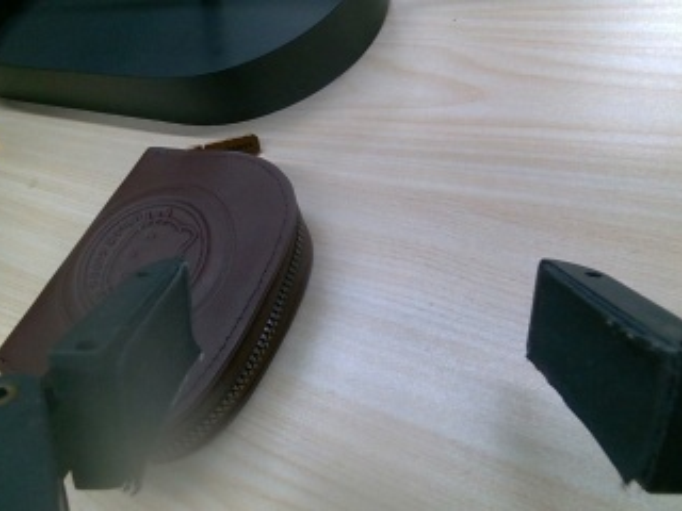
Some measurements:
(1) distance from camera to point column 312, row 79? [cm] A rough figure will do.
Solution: approximately 21 cm
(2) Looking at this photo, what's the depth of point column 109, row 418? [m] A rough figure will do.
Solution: approximately 0.07 m
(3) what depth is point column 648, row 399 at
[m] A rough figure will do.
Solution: approximately 0.07 m
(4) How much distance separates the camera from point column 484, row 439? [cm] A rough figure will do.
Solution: approximately 13 cm
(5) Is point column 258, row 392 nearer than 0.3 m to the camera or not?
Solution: yes
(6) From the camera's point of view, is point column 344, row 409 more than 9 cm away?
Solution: yes
